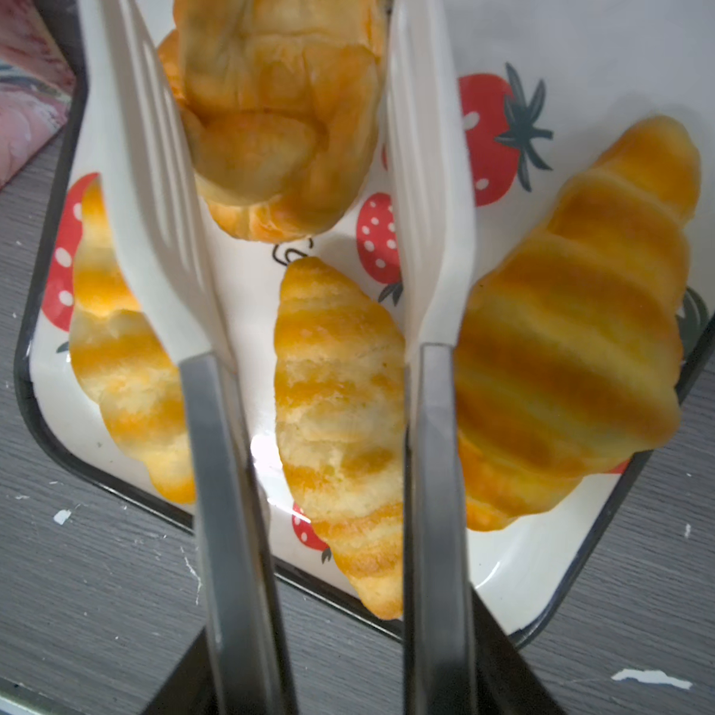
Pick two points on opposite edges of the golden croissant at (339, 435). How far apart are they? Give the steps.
Actual size ≈ 11.2 cm
Edges: (338, 272), (341, 570)
Size in the image = √((341 - 338)² + (570 - 272)²) = 298 px
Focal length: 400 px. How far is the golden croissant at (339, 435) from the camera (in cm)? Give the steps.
Depth = focal length × actual size / size in the image = 400 × 11.2 / 298 = 15.0 cm
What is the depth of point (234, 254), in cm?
17.9
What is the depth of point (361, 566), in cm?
15.7
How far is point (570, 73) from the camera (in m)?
0.152
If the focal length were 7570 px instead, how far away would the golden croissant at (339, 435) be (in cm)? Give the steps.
Depth = focal length × actual size / size in the image = 7570 × 11.2 / 298 = 284.5 cm
